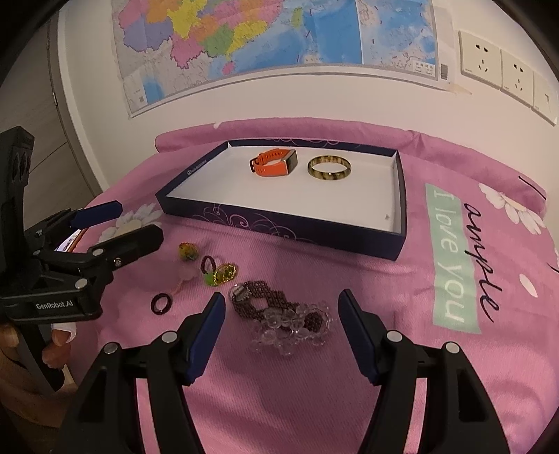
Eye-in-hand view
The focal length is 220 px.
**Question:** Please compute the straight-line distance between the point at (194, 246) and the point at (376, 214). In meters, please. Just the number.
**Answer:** 0.196

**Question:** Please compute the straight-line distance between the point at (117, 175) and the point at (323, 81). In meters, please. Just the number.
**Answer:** 1.182

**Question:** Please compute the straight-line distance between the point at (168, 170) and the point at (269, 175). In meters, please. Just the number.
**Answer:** 0.239

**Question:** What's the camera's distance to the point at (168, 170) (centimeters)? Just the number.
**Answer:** 38.0

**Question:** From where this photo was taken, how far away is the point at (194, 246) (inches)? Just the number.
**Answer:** 8.3

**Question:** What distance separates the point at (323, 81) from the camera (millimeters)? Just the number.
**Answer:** 304

